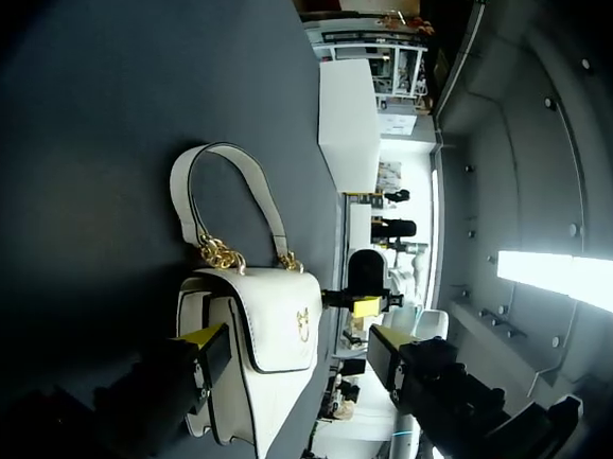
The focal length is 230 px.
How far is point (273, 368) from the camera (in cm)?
13.1
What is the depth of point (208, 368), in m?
0.08
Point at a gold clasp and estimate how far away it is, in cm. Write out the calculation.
Position in the image: (214, 251)
Edge pixels: (200, 245), (245, 268)
Size in pixels = √((245 − 200)² + (268 − 245)²) = 51 px
Actual size ≈ 3.3 cm
Distance = focal length × actual size ÷ size in pixels = 230 × 3.3 ÷ 51 = 14.9 cm
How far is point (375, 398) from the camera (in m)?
4.36
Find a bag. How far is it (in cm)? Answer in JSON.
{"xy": [268, 305], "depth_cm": 14.5}
